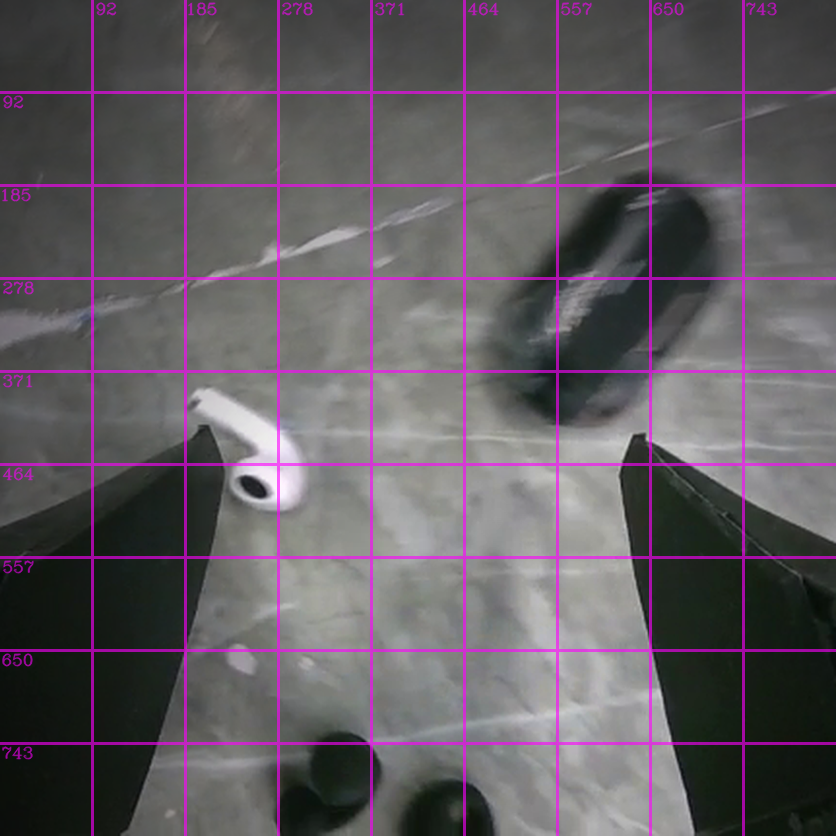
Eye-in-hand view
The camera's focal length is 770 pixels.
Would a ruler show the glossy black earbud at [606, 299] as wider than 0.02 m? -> yes
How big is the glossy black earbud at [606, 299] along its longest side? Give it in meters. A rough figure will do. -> about 0.06 m
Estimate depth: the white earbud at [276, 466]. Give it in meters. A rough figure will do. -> about 0.17 m
